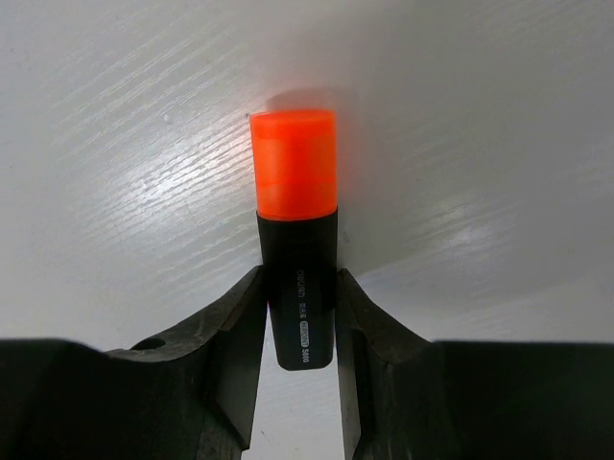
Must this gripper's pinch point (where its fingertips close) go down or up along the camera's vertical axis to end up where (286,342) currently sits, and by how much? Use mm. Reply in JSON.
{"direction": "down", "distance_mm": 25}

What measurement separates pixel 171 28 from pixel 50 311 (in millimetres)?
136

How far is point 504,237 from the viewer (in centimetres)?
13.4

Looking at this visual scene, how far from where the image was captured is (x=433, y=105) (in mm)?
115

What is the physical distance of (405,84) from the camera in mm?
113

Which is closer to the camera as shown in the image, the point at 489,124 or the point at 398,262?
the point at 489,124

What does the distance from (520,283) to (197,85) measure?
13.5cm

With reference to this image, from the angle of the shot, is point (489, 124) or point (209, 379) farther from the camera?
point (489, 124)

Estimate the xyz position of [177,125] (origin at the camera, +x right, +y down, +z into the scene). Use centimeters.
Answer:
(-4.5, -3.4, 12.4)

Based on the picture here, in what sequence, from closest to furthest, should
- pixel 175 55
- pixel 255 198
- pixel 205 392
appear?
pixel 205 392 → pixel 175 55 → pixel 255 198

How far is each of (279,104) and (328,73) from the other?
18mm

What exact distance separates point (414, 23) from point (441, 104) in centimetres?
2.5

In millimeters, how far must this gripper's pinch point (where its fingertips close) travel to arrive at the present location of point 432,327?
59

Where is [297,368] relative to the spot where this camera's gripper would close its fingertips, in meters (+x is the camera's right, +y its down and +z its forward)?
(-0.001, 0.038, 0.002)

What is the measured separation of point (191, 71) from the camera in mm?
116

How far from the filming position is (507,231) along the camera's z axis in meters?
0.133

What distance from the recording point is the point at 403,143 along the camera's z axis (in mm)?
121

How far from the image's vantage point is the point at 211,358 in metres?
0.067

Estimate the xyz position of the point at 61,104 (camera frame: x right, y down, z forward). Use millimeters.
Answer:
(-84, -41, 124)

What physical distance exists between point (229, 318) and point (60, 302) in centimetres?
11.6

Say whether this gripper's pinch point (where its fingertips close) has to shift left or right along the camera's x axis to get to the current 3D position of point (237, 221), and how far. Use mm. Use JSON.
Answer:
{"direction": "left", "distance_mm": 23}

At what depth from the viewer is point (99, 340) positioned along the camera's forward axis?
173 millimetres

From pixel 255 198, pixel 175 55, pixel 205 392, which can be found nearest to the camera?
pixel 205 392

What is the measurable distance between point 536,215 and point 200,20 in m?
0.125

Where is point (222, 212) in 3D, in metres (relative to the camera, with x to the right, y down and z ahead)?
(-0.034, -0.005, 0.137)

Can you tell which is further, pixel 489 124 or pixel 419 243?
pixel 419 243

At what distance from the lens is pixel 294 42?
0.110 meters
